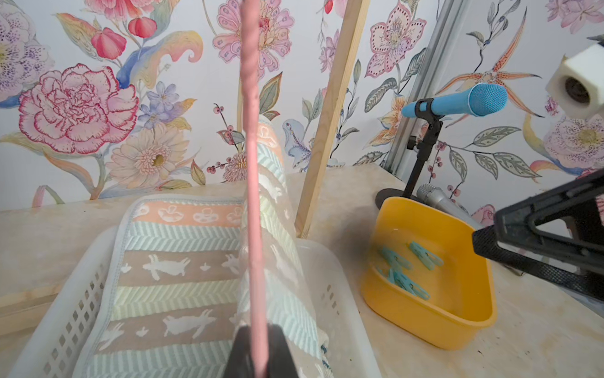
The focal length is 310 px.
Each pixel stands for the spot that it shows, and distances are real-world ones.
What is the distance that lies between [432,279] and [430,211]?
0.12 metres

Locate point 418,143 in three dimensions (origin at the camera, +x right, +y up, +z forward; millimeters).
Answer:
(226, 88, 646)

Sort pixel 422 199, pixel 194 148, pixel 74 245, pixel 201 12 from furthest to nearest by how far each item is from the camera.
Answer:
pixel 422 199
pixel 194 148
pixel 201 12
pixel 74 245

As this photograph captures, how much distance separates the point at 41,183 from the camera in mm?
431

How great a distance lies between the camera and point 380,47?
0.70 m

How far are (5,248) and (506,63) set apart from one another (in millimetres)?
943

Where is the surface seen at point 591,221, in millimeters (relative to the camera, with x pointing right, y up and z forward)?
(180, -18, 222)

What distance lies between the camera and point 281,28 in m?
0.54

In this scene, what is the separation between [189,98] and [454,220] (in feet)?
1.68

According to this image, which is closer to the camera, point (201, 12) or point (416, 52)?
point (201, 12)

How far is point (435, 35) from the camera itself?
77.1 cm

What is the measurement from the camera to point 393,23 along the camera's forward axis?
0.69 meters

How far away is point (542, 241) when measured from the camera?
0.21 meters

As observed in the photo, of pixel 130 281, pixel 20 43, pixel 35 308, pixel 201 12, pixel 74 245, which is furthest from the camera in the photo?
pixel 201 12

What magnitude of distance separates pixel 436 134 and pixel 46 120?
0.66 metres

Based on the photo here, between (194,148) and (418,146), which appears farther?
(418,146)

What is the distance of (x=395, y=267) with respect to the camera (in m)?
0.53

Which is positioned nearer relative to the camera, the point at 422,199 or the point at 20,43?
the point at 20,43

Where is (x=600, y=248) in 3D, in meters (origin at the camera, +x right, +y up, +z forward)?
(0.170, -0.031, 0.205)

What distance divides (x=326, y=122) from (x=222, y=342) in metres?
0.27

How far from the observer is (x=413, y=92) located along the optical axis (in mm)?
838

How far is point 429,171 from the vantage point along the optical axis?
864mm

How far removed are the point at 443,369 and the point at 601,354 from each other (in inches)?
10.34
